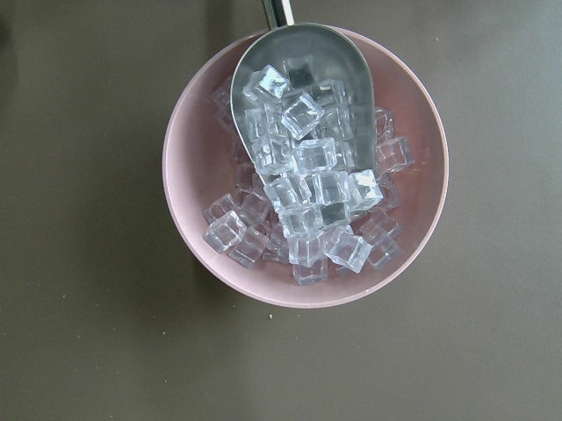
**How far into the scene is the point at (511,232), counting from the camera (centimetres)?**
38.0 centimetres

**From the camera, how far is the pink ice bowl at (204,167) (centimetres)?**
33.4 centimetres

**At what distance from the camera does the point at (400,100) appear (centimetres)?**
31.1 centimetres

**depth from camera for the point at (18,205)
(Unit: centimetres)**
37.3 centimetres

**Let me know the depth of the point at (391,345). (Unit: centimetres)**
37.3 centimetres

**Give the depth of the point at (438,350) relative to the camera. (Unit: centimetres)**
37.4 centimetres

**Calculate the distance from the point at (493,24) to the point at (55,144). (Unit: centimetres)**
43.0 centimetres

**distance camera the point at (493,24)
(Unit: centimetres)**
38.8 centimetres

